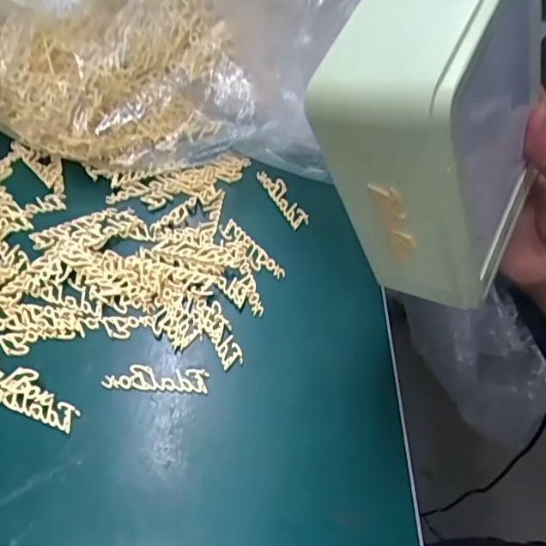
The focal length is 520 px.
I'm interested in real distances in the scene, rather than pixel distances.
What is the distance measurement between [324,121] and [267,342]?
152 millimetres

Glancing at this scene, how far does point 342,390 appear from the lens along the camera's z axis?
290mm

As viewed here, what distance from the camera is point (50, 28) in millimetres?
362

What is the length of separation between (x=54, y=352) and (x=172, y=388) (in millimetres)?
69

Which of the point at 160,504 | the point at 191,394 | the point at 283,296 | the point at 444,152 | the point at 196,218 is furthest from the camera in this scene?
the point at 196,218

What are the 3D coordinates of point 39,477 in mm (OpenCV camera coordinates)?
(-113, 99, 253)

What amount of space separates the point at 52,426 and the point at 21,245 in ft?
0.40

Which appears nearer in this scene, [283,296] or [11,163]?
[283,296]

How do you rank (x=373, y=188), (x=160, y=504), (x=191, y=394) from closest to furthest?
(x=373, y=188) < (x=160, y=504) < (x=191, y=394)

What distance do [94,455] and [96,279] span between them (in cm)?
10.1

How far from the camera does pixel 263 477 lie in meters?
0.26

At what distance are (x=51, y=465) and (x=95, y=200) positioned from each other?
17.3 centimetres

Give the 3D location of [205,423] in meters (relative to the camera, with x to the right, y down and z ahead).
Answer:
(-0.035, 0.078, 0.272)

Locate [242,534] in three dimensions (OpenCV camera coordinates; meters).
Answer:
(-0.014, 0.124, 0.248)

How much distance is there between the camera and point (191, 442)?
0.873 ft

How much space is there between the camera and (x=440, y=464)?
3.156ft

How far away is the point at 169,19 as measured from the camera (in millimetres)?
390

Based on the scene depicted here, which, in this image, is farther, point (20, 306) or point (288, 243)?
point (288, 243)

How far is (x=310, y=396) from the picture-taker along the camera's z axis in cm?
28.8

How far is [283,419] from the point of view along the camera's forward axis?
0.915ft

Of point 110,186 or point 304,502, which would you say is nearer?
point 304,502

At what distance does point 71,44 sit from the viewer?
1.218ft

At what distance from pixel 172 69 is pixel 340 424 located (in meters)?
0.27
